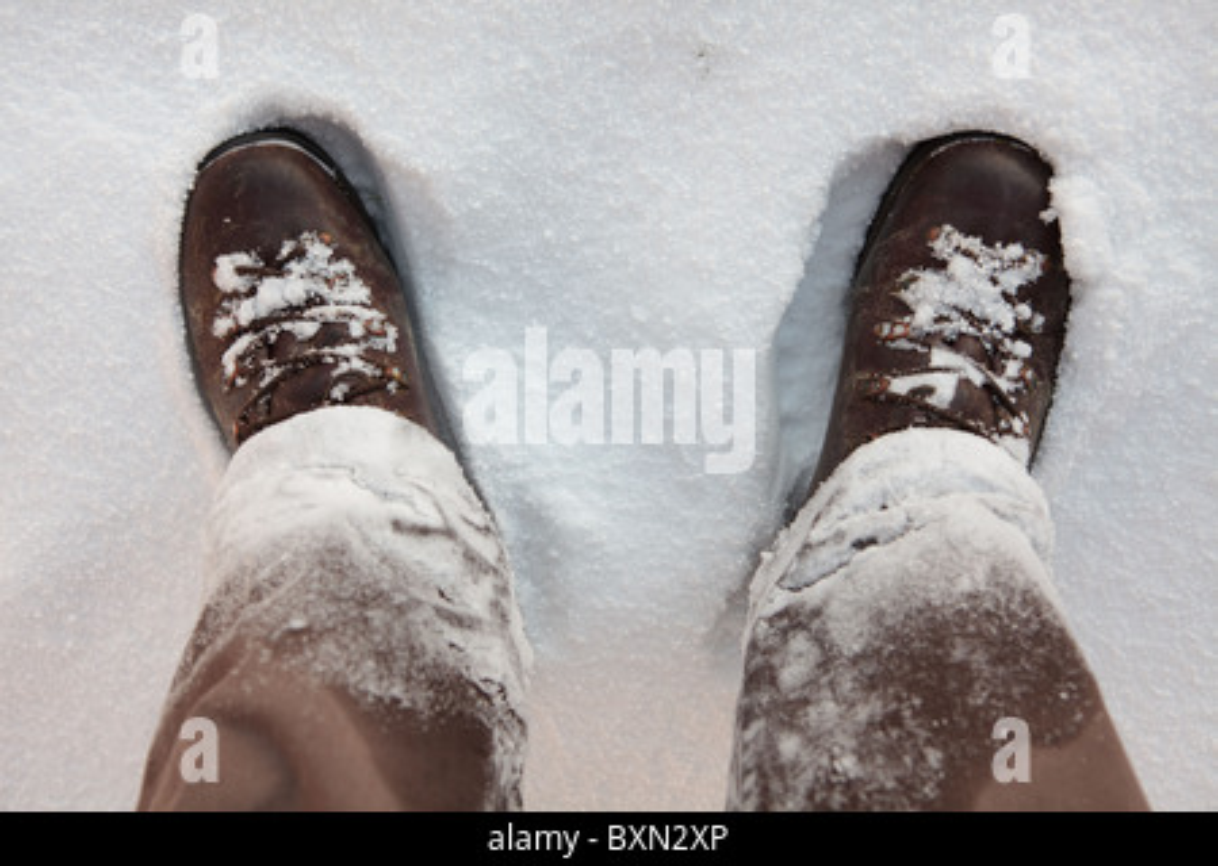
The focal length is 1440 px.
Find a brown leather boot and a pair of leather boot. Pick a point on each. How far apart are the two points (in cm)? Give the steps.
Brown leather boot: pixel (956, 301), depth ≈ 70.6 cm
Pair of leather boot: pixel (897, 358), depth ≈ 68.8 cm
Offset across the image ≈ 4.4 cm
Depth offset = 70.6 - 68.8 = 1.8 cm
Distance = √(offset across the image² + depth offset²) = √(4.4² + 1.8²) = 4.8 cm
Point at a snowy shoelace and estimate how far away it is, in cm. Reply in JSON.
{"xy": [964, 315], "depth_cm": 70.4}
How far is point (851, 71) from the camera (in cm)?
69.7
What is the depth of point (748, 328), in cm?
70.4
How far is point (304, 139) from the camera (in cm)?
71.9
